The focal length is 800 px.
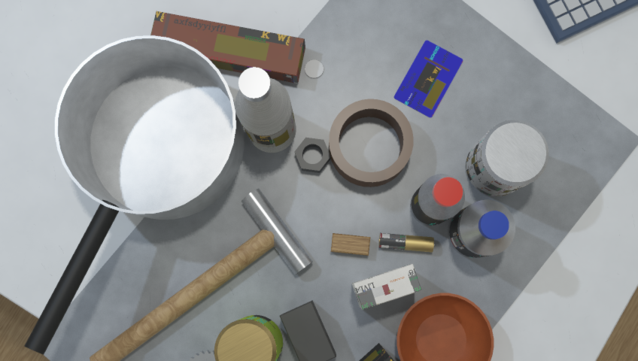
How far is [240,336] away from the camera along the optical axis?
0.84 metres

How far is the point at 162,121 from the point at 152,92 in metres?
0.04

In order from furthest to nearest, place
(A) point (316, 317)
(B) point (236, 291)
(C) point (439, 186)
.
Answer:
1. (B) point (236, 291)
2. (A) point (316, 317)
3. (C) point (439, 186)

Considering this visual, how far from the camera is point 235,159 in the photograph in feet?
3.07

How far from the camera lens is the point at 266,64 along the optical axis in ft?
3.17

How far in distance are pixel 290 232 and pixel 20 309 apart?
88.4 centimetres

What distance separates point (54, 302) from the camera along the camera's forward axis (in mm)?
835

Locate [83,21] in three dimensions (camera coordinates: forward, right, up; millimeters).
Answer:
(1017, -300, 202)

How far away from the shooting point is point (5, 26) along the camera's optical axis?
1.02 m

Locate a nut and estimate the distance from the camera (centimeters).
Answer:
(311, 144), 97.0 centimeters

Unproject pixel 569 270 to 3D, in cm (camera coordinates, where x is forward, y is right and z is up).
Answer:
(96.7, 30.3, -10.9)

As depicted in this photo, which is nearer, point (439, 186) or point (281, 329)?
point (439, 186)

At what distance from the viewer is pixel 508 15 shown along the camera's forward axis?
3.311 ft

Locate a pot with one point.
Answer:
(141,145)

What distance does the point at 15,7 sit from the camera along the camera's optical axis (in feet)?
3.35

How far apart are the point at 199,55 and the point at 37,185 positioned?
0.916 ft

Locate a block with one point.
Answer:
(308, 333)

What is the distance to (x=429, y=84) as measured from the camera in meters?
1.00

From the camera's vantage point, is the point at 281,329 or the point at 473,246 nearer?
the point at 473,246

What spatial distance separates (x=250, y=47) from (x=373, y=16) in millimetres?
164
